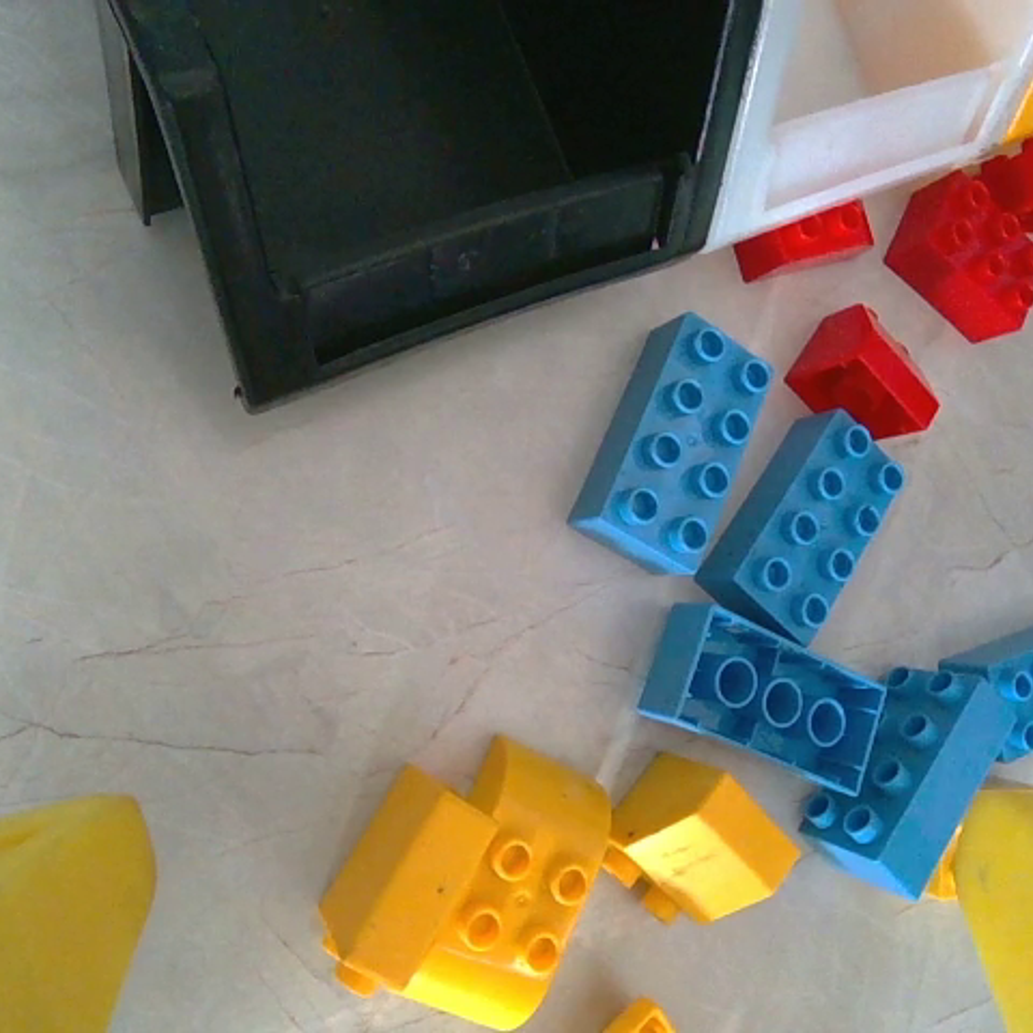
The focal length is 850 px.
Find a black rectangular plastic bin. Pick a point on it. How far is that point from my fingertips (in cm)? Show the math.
Where the fingertips would meet: at (554, 839), depth ≈ 9.3 cm
Black rectangular plastic bin: at (399, 173), depth ≈ 21.3 cm
Forward = object depth - fingertip depth = 21.3 - 9.3 = 12.0 cm
Right of the fingertips ≈ -3.8 cm
Down from the fingertips ≈ -12.3 cm
Straight-line distance = √(forward² + right² + down²) = √(12.0² + (-3.8)² + (-12.3)²) = 17.6 cm
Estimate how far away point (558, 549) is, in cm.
22.5
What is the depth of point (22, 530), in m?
0.17
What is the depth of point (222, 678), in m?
0.19
